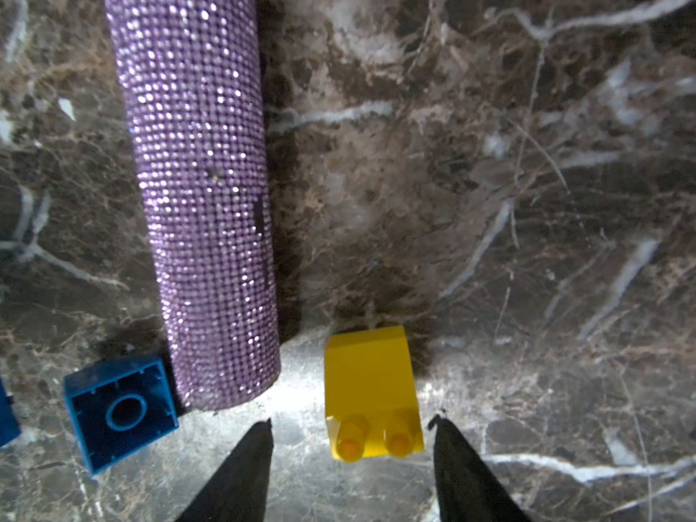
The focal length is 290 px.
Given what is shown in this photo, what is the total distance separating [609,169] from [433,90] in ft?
0.227

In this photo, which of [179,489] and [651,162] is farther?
[179,489]

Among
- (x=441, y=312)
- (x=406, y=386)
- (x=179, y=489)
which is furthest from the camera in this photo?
(x=179, y=489)

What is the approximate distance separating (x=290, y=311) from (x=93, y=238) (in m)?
0.092

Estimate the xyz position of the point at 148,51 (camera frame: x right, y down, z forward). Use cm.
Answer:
(-5.0, -4.9, 7.5)

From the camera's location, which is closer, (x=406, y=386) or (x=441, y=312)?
(x=406, y=386)

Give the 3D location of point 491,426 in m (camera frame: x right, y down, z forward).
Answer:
(0.062, 0.067, 0.125)

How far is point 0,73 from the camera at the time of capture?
0.120 meters

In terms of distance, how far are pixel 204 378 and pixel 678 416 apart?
0.184 meters

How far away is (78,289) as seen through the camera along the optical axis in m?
0.132

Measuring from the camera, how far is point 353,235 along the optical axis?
0.385ft

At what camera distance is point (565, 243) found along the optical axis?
11.2cm

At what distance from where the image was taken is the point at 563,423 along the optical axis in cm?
12.2

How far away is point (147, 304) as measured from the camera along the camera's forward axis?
131 millimetres

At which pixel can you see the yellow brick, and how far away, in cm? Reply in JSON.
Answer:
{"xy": [368, 379], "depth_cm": 10.3}

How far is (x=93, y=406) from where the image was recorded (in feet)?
0.381

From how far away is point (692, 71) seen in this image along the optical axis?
0.330ft

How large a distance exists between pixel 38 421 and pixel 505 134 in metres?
0.247
